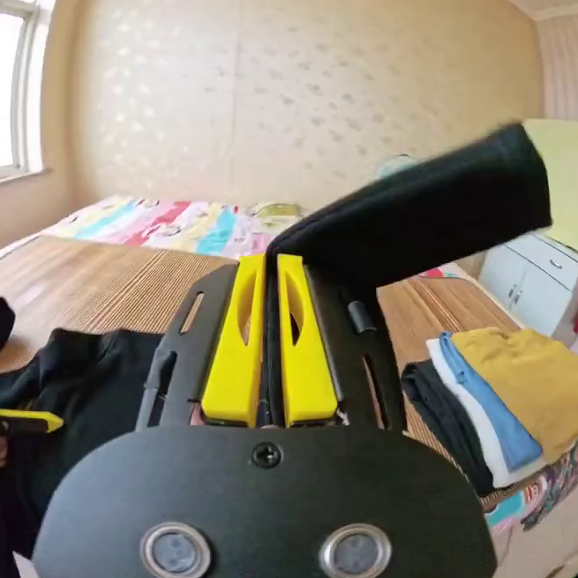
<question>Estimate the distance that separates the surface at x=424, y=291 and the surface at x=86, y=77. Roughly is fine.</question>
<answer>I get 281 centimetres.</answer>
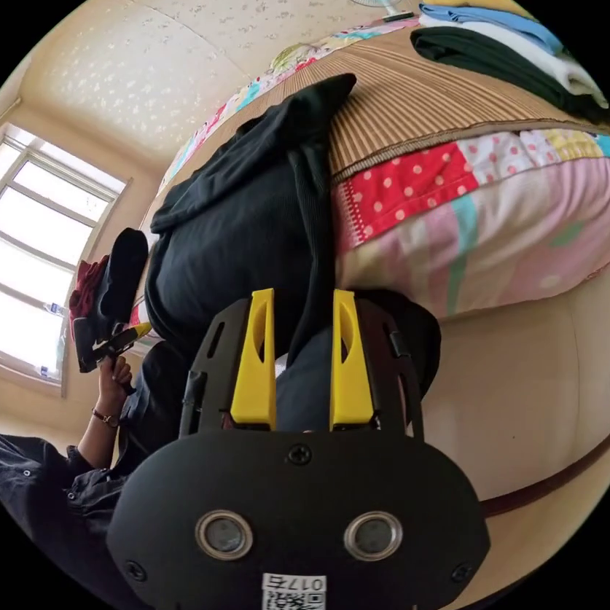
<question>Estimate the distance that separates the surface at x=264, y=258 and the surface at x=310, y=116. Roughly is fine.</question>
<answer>I get 21 centimetres.</answer>
